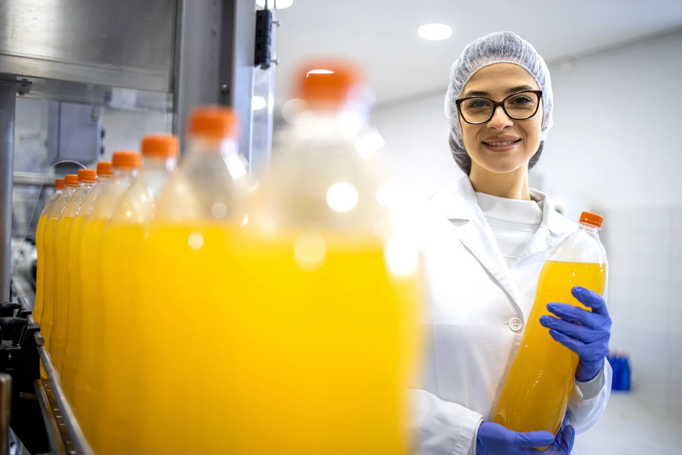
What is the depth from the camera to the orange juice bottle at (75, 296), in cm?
52.6
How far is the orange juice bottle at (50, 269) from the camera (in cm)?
67.3
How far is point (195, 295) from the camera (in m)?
0.34
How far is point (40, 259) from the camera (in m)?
0.75
